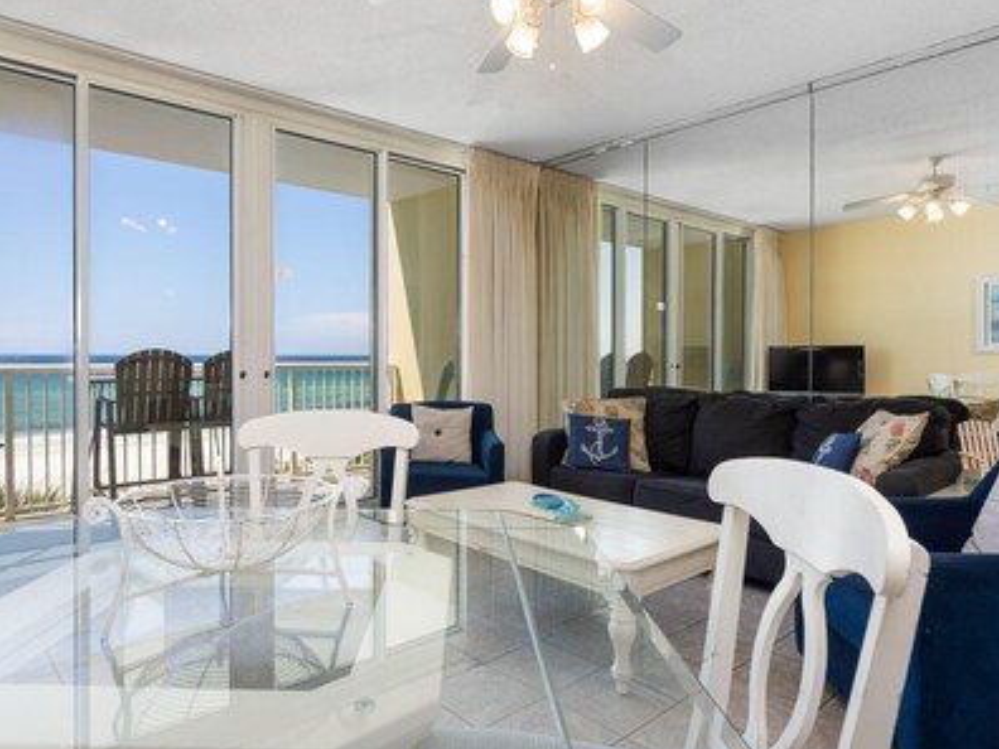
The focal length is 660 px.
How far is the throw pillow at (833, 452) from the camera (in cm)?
286.7
